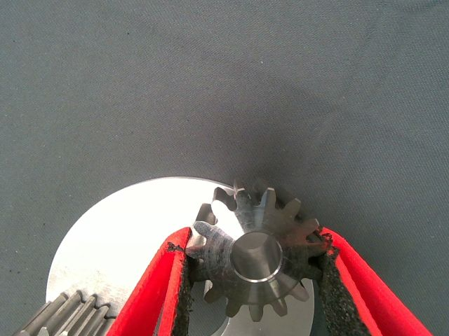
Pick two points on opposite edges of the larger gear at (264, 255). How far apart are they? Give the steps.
True span ≈ 4.0 cm
Edge pixels: (193, 235), (320, 272)
Span in pixels = sqrt((320 - 193)^2 + (272 - 235)^2) = 132 px
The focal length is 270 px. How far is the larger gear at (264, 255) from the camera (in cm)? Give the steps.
Distance = focal length * true span / span in pixels = 270 * 4.0 / 132 = 8.2 cm
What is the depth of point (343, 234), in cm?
14.4
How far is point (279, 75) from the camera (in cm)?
13.4
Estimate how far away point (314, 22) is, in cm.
13.1
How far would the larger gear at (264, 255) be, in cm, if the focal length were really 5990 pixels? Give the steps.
Distance = focal length * true span / span in pixels = 5990 * 4.0 / 132 = 181.5 cm
